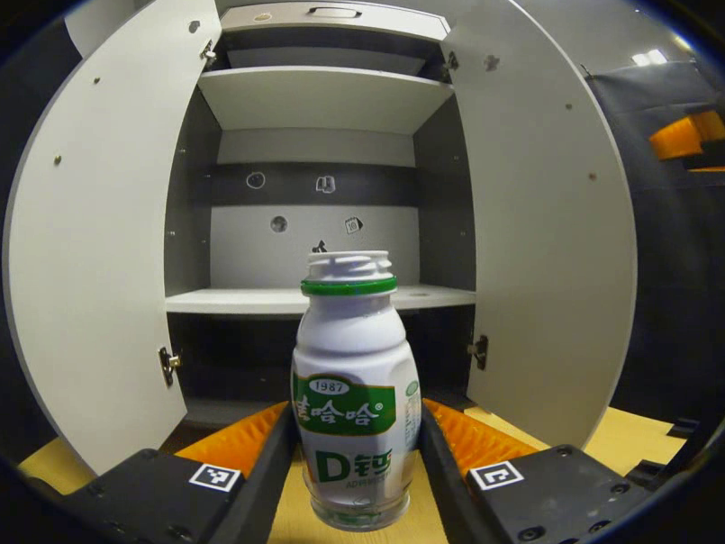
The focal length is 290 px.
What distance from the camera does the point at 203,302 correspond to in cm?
33.6

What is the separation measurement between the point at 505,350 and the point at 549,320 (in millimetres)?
95

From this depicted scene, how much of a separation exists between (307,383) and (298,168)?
25.57 inches

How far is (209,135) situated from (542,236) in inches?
25.97

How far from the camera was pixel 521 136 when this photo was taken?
294mm

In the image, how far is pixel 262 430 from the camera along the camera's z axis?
0.337 feet

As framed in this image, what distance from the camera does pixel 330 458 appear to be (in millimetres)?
94

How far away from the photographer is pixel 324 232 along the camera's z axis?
25.80 inches

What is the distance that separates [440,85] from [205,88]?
468 mm

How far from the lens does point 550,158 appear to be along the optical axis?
25.6 cm

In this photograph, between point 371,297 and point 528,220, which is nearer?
point 371,297

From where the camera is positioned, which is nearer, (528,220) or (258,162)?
(528,220)

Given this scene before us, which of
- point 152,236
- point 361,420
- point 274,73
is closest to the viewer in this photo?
point 361,420

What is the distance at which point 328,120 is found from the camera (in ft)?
1.99

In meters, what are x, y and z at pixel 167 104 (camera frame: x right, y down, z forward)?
(-0.266, -0.263, 0.262)

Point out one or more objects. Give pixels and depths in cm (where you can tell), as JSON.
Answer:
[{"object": "table", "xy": [617, 439]}, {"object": "bottle", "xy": [354, 389], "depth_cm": 8.8}, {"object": "cabinet", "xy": [254, 300], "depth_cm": 38.2}]

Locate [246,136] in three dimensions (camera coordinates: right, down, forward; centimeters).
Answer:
(-29.0, -38.7, 60.8)

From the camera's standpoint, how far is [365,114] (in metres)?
0.59
